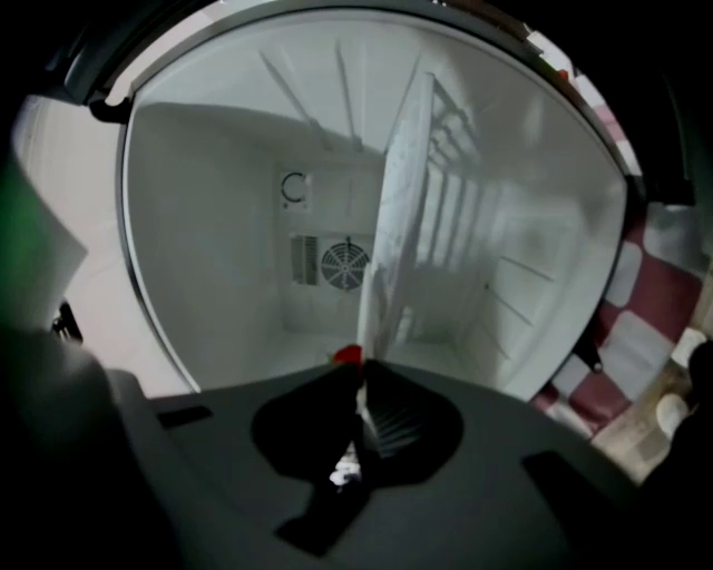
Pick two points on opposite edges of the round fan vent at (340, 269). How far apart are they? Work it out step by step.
True size ≈ 7.6 cm
Endpoints: (332, 284), (356, 246)
Size in pixels = √((356 - 332)² + (284 - 246)²) = 45 px
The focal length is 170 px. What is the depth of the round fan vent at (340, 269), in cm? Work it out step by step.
Distance = focal length · true size / size in pixels = 170 · 7.6 / 45 = 28.7 cm
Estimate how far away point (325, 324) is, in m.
0.332
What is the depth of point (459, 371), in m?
0.284
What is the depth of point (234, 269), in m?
0.184
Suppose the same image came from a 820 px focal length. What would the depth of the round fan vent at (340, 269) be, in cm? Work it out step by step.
Distance = focal length · true size / size in pixels = 820 · 7.6 / 45 = 138.5 cm
